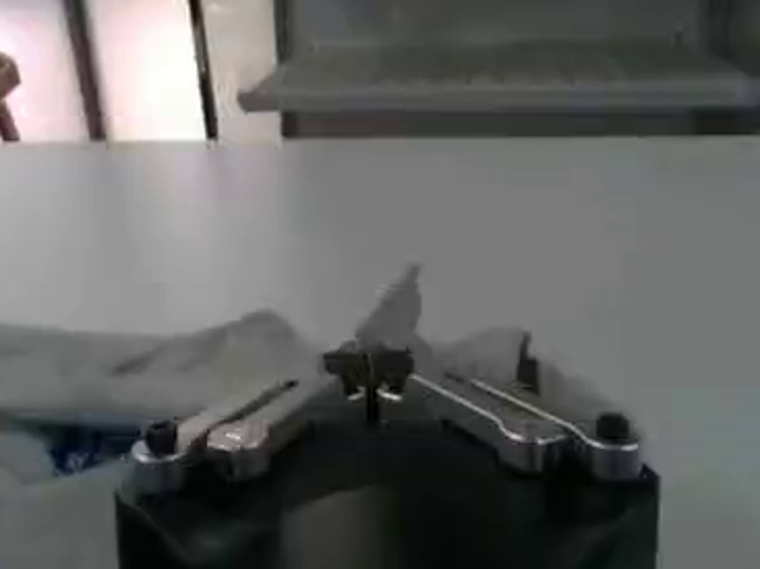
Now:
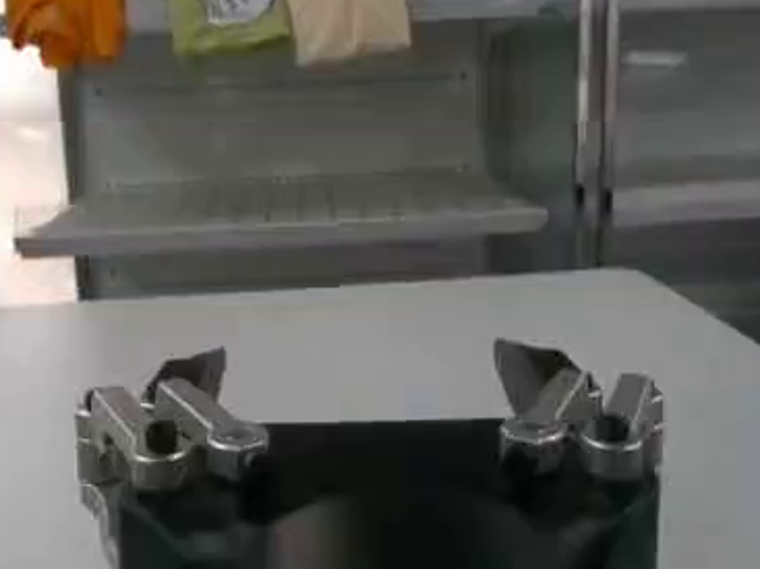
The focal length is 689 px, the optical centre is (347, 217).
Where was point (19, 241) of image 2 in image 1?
[242, 96]
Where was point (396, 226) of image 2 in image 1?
[600, 95]
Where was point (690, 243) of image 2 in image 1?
out of view
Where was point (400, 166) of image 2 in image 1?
[606, 35]
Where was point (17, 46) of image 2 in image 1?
out of view
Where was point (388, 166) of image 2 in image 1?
[592, 35]
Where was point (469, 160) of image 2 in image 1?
[683, 30]
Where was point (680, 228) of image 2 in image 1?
out of view
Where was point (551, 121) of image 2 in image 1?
out of view
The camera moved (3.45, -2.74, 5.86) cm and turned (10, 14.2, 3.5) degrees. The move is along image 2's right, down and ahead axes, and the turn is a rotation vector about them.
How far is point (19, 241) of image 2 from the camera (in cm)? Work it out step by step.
Match in image 1: (242, 96)
Lens distortion: small
Corrected for the turn = (242, 96) rotated by (-10, -14.2, -3.5) degrees = (55, 226)
Disparity in x = 55 − 19 = 36 px
Pixels from centre = 55 − 347 = -292 px
Depth = (focal length × move right − pixels from centre × move ahead) / disparity = (689 × 3.45 − (-292) × 5.86) / 36 = (2377.05 − (-1711.12)) / 36 = 4088.17 / 36 = 113.6 cm
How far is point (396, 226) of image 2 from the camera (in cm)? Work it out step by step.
Match in image 1: (600, 95)
Lens distortion: small
Corrected for the turn = (600, 95) rotated by (-10, -14.2, -3.5) degrees = (413, 211)
Disparity in x = 413 − 396 = 17 px
Pixels from centre = 413 − 347 = 66 px
Depth = (focal length × move right − pixels from centre × move ahead) / disparity = (689 × 3.45 − 66 × 5.86) / 17 = (2377.05 − 386.76) / 17 = 1990.29 / 17 = 117.1 cm
